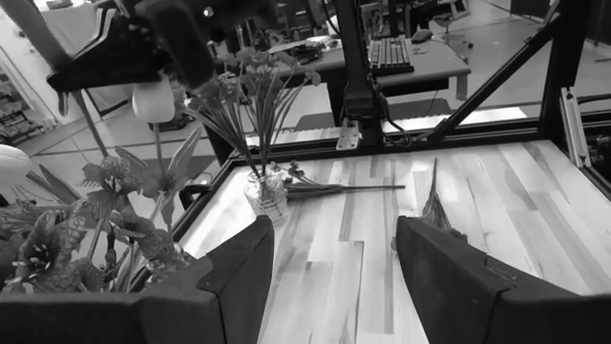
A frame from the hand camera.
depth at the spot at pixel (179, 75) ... 0.22 m
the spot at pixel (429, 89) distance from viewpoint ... 1.01 m
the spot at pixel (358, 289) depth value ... 0.43 m
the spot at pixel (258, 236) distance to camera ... 0.09 m
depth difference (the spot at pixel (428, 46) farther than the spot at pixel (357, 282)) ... 0.83 m
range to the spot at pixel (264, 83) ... 0.50 m
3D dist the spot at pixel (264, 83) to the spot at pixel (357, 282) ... 0.34 m
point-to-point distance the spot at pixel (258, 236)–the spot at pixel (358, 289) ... 0.38 m
